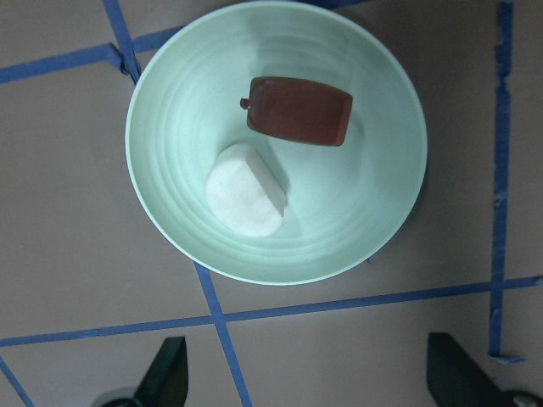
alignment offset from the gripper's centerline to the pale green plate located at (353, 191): 4.4 cm right, 5.3 cm up
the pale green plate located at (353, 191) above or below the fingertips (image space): above
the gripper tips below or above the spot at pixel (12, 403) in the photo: above
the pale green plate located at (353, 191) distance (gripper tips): 14.9 cm
